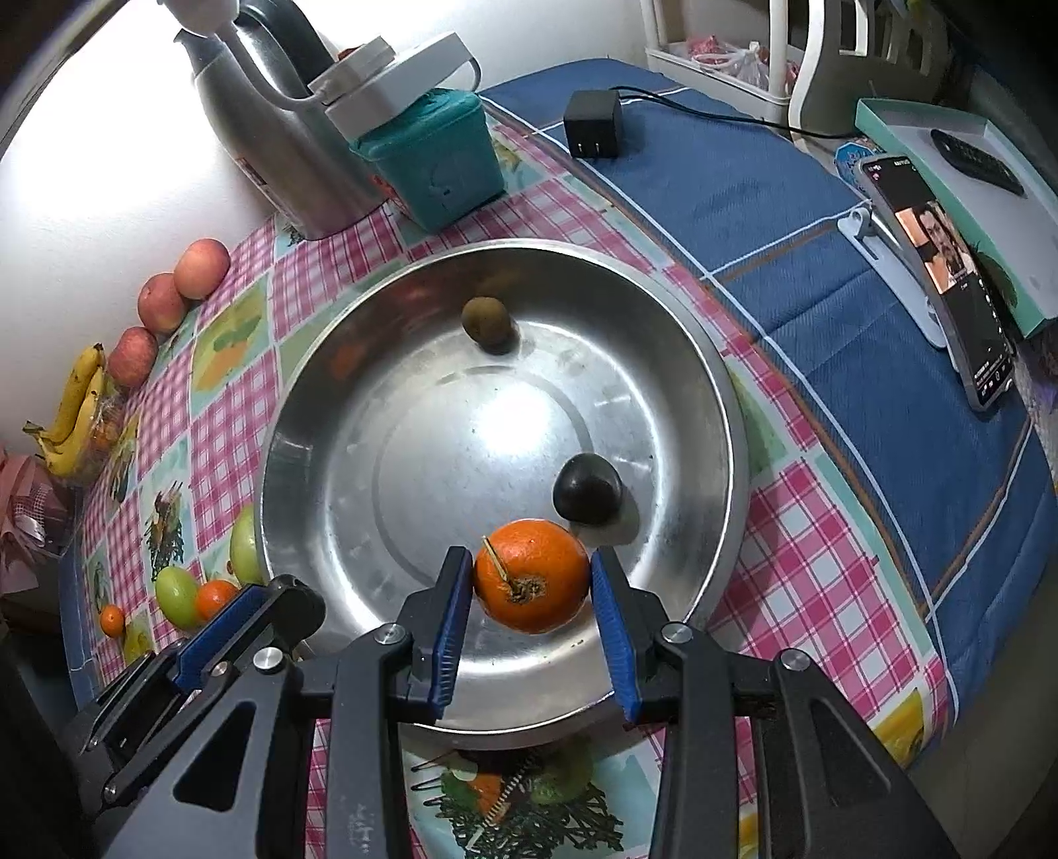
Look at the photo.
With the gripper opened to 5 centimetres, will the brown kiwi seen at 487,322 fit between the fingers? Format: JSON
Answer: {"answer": true}
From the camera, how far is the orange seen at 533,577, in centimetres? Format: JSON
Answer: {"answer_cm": 11.1}
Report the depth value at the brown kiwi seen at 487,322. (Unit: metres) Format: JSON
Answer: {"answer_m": 0.195}
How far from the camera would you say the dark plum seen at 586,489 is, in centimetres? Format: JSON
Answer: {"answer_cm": 15.4}
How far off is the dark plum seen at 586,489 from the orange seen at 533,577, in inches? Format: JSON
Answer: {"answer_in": 2.0}
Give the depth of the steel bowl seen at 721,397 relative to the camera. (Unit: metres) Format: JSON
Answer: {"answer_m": 0.140}
